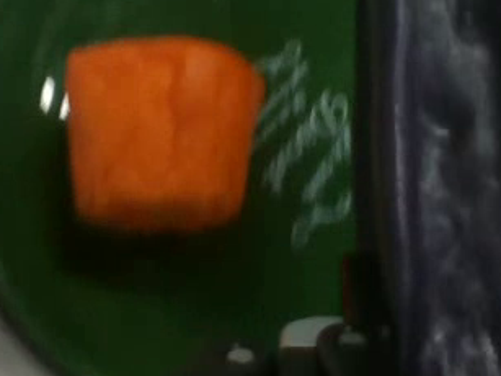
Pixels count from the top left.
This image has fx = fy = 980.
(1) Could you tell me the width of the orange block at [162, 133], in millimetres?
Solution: 55 mm
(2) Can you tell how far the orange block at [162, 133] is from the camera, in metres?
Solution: 0.277 m
